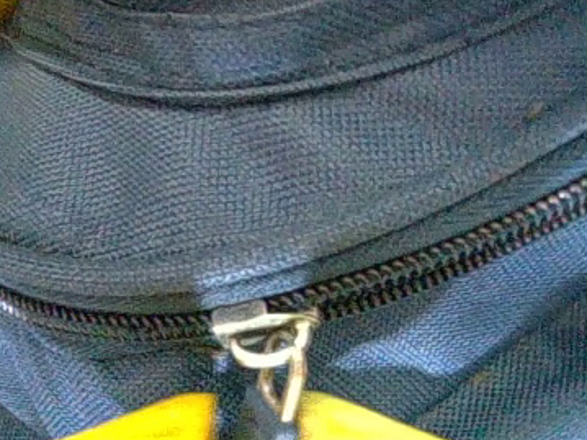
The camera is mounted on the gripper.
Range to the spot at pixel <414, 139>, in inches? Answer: 3.7 inches.
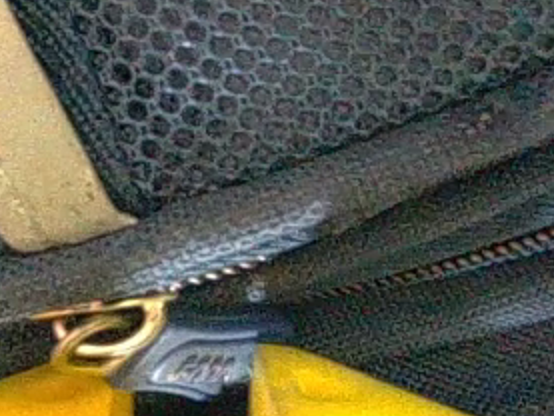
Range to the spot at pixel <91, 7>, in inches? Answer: 3.5 inches.
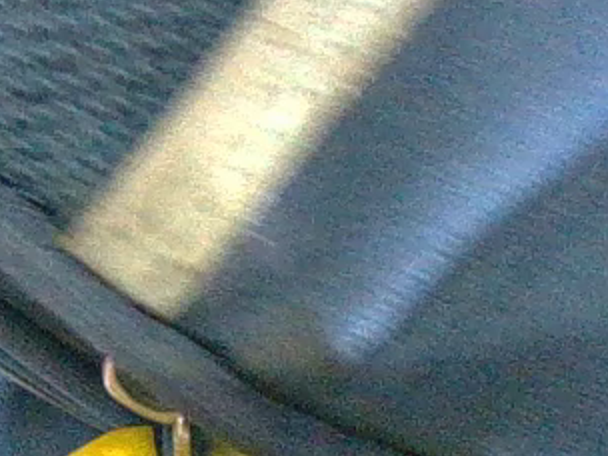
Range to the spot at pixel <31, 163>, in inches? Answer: 2.7 inches.
